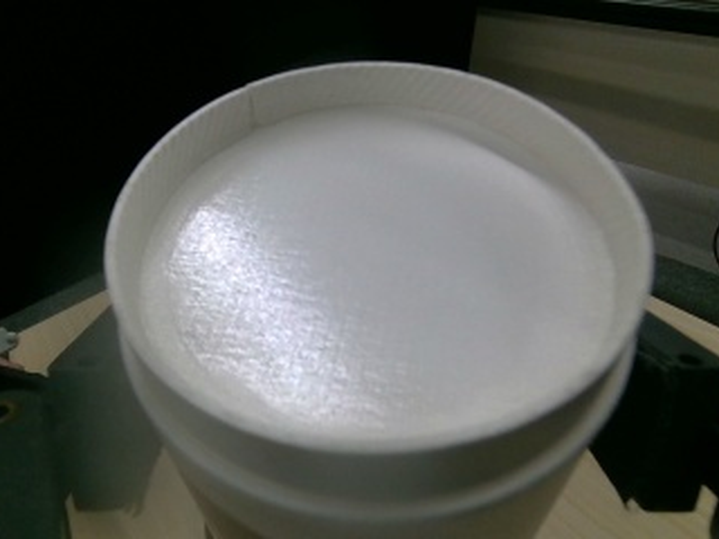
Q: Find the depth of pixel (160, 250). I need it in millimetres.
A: About 75 millimetres.
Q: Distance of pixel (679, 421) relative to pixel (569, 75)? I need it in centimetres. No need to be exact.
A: About 168 centimetres.
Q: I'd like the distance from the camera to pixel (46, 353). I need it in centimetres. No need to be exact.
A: About 47 centimetres.
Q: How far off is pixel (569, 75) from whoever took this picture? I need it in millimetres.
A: About 1524 millimetres.
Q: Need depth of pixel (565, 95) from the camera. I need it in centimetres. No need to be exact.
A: About 157 centimetres.
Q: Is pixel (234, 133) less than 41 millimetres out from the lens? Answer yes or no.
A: No.
